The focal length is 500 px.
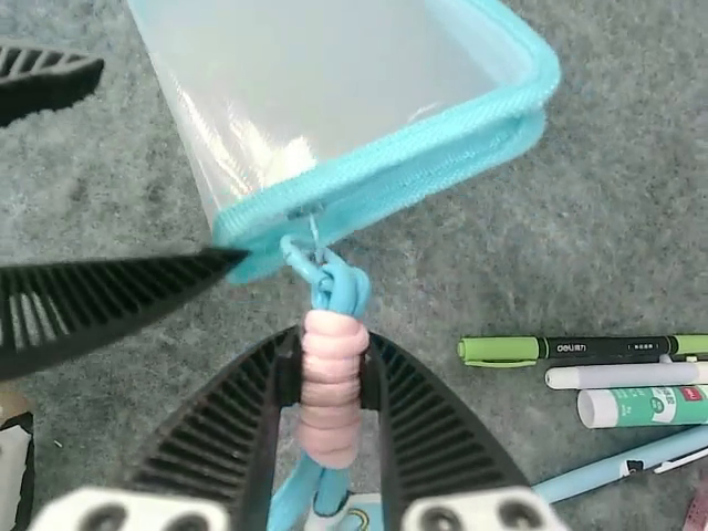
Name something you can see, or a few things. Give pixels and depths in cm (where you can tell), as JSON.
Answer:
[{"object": "turquoise cord", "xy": [339, 290]}, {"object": "tube", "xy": [642, 407], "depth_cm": 26.0}, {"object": "pink bead", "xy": [332, 387], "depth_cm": 12.6}, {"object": "white pen", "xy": [625, 376], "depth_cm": 26.7}, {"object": "blue pen", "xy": [621, 465], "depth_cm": 26.6}, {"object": "green-capped pen", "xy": [575, 351], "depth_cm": 26.5}]

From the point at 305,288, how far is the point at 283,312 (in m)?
0.018

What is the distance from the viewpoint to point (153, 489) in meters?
0.080

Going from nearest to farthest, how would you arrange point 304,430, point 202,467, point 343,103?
point 202,467 < point 304,430 < point 343,103

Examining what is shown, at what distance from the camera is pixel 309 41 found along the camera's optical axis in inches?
10.28

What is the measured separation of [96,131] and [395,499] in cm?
26.1

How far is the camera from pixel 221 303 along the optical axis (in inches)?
10.50

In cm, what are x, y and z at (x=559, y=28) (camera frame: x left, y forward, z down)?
(-10.8, 27.7, -13.2)

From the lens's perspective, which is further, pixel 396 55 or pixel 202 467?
pixel 396 55

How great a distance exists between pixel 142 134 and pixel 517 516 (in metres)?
0.262

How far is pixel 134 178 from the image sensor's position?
10.51 inches

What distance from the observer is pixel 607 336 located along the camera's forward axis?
269 millimetres

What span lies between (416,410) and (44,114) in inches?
10.54

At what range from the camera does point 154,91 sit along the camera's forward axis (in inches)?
10.56

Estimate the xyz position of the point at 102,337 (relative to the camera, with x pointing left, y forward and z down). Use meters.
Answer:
(0.069, 0.131, 0.019)

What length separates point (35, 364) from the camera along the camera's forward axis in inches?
4.67

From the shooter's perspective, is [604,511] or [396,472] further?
[604,511]

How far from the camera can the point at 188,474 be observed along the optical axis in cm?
8.4
